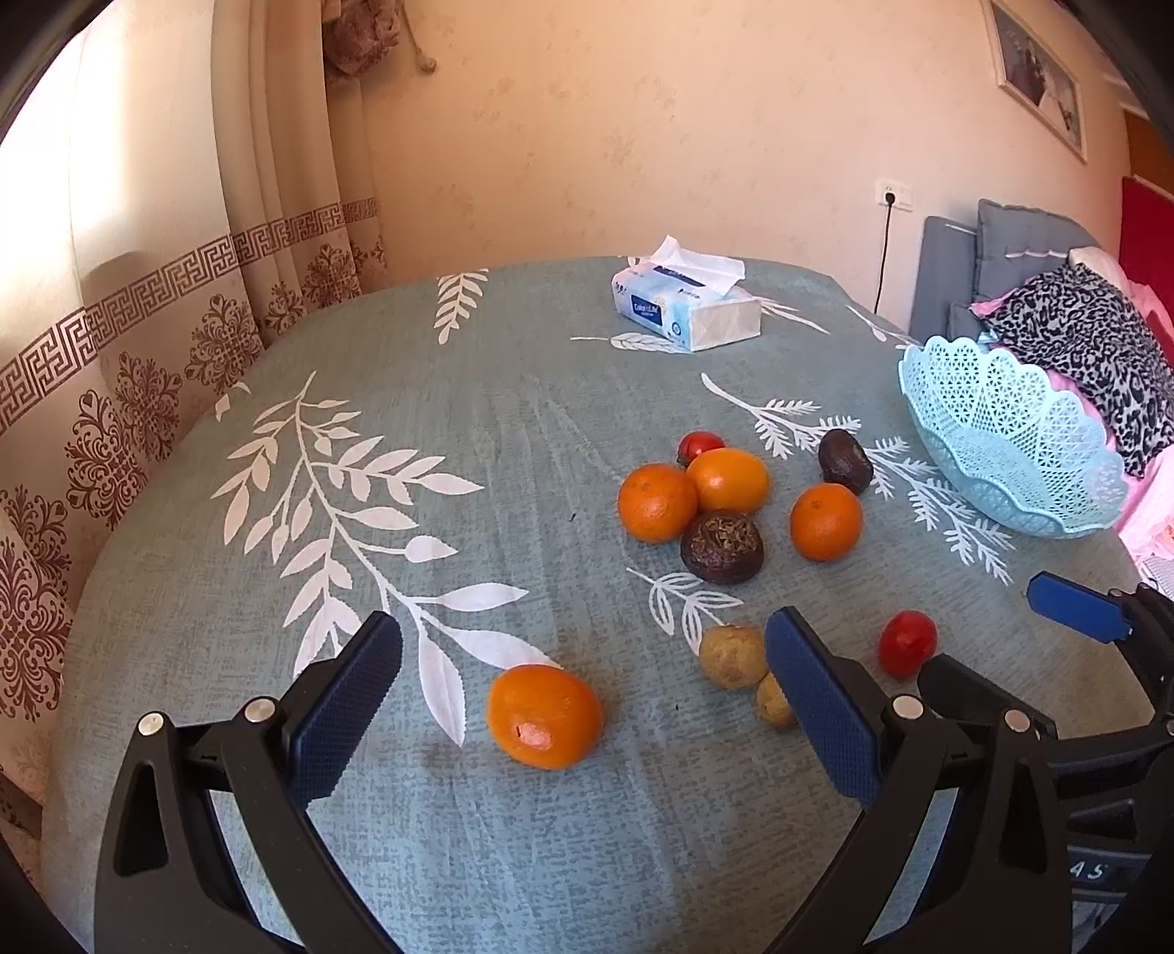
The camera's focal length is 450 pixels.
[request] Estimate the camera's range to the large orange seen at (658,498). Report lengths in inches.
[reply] 8.2 inches
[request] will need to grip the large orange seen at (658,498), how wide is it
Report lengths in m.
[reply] 0.038 meters
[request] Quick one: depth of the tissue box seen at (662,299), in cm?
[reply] 37.4 centimeters
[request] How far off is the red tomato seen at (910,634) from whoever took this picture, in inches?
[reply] 5.7 inches
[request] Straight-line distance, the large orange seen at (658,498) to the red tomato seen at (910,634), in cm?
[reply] 13.2 centimeters
